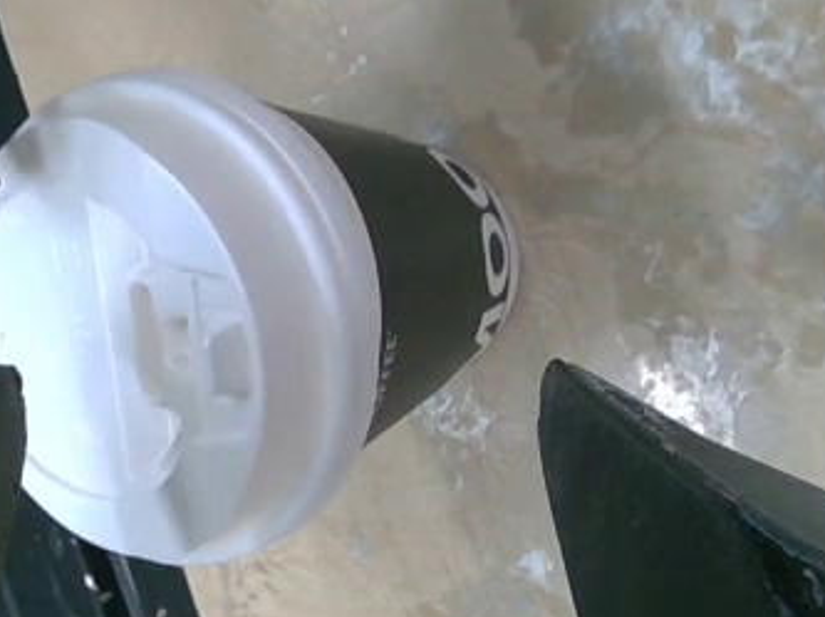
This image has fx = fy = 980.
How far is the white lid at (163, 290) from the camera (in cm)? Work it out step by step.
Physical size ≈ 8.1 cm
Edge pixels: (67, 97), (285, 533)
Size in pixels = √((285 − 67)² + (533 − 97)²) = 487 px
Depth = focal length × physical size ÷ size in pixels = 980 × 8.1 ÷ 487 = 16.3 cm
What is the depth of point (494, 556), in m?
0.264
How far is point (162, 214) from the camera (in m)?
0.149
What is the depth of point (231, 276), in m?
0.144
